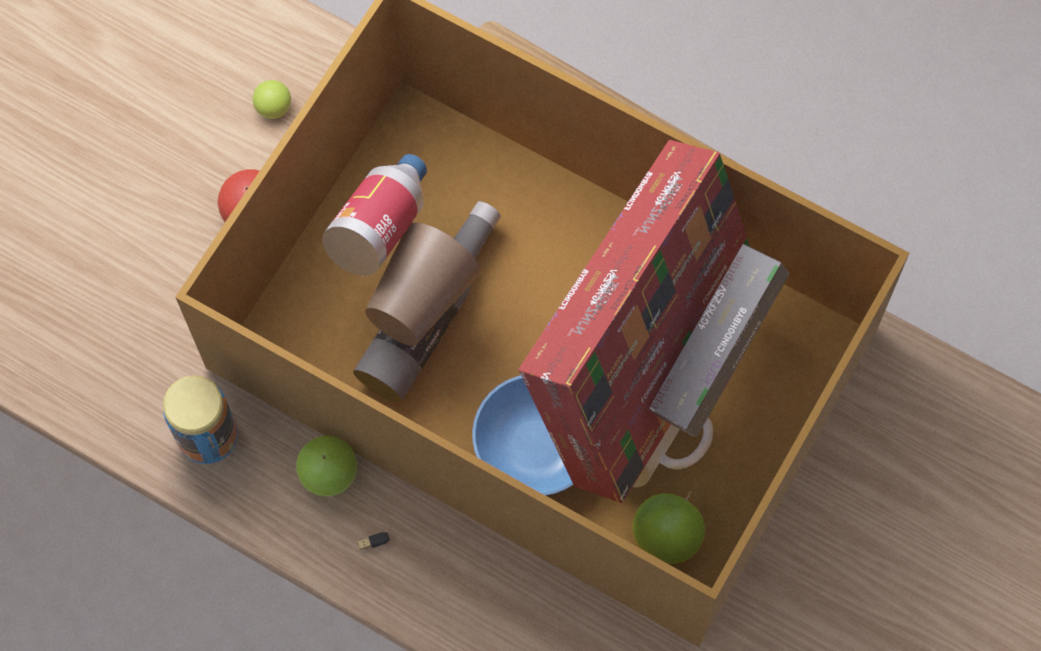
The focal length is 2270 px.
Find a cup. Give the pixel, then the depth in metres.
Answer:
(420, 283), 2.301 metres

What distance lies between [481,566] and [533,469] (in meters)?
0.116

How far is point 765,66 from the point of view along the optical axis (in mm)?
3347

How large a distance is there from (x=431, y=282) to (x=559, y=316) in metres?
0.205

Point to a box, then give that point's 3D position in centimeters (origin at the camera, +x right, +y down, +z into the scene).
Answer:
(633, 319), at (10.8, -0.6, 215.9)

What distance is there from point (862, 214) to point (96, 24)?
1.211m

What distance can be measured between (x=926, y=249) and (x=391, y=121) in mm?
1034

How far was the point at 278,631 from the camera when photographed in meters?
3.069

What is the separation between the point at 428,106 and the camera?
252.5 centimetres

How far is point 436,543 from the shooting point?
7.746 ft

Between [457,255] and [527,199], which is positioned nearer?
[457,255]

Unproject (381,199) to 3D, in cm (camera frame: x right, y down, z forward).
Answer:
(-14.1, -12.7, 228.9)

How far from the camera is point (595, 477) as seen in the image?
2.223 metres

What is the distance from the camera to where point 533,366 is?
2118 mm

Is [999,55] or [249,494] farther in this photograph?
[999,55]

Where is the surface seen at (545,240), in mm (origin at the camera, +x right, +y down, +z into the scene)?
(27, -92, 2470)

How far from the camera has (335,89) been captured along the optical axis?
2331 millimetres

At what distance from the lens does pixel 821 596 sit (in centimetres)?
234.0

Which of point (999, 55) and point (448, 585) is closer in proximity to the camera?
point (448, 585)
